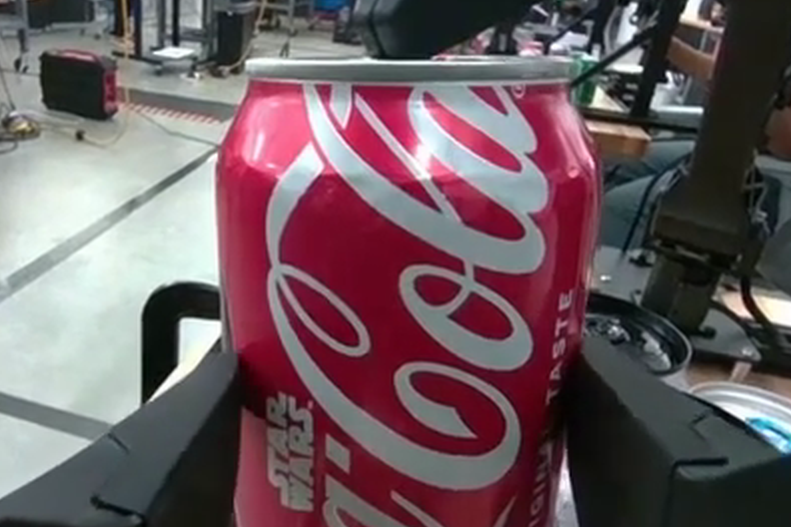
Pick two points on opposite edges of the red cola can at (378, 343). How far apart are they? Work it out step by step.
Real size: about 5.2 cm
Endpoints: (230, 343), (580, 343)
Size in pixels = 580 - 230 = 350 px
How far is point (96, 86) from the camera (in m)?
4.291
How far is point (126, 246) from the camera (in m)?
2.765
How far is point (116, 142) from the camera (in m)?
4.049
